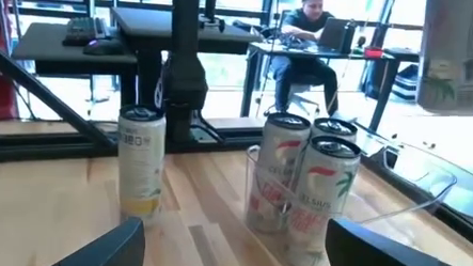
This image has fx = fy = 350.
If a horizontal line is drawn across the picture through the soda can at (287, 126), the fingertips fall below it.
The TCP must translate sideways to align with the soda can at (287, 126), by 3 inches to the right.
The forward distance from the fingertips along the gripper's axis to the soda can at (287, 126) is 12 inches.
